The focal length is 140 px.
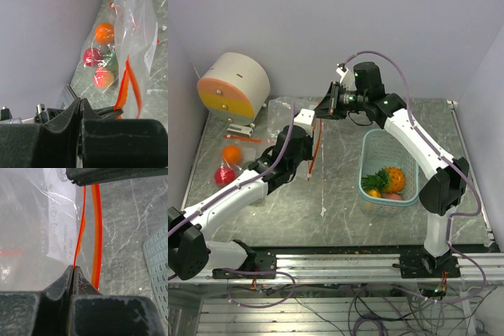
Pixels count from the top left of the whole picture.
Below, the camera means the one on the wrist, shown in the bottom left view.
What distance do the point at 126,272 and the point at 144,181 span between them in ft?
1.078

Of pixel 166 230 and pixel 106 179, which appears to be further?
pixel 166 230

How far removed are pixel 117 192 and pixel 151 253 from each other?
23.5 cm

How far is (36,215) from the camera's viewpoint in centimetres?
40.7

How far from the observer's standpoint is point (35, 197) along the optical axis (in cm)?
42.8

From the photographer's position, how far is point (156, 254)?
1.017 feet

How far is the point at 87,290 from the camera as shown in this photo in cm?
8.4

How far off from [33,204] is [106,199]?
0.232 m

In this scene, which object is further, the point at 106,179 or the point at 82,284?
the point at 82,284

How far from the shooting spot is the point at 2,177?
1.431 ft

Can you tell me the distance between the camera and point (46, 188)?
0.432 metres

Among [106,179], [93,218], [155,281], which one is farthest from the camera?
[93,218]

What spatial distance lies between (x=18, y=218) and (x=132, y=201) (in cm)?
35.5

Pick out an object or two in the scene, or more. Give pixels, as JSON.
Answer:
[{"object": "zipper", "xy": [81, 227]}]

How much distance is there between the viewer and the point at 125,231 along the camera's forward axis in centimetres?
40.6

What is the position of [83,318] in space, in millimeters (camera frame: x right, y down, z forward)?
(0, 17, 34)

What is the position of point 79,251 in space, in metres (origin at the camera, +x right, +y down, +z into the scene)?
(-0.011, -0.001, 0.379)

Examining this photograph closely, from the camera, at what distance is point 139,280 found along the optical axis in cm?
36.3
